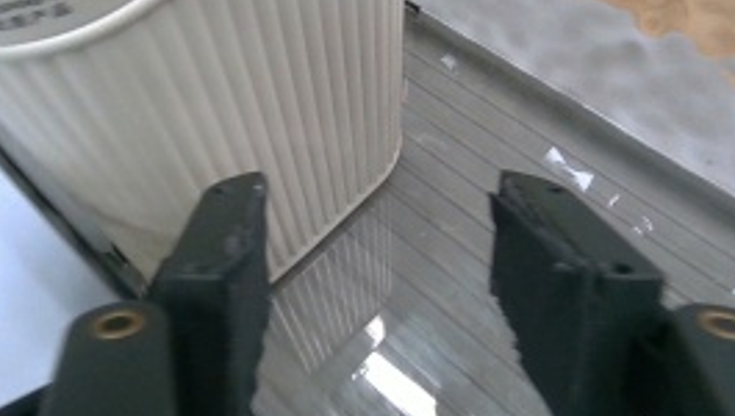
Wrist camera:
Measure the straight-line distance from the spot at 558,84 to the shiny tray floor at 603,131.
Roughly 23 mm.
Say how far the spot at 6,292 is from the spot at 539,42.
It comes to 197 mm.
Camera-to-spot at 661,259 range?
I'd say 189 mm.
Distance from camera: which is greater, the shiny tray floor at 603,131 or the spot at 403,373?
Farther: the shiny tray floor at 603,131
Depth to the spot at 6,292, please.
Close to 191 mm.
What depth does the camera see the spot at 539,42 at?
About 209 mm from the camera.
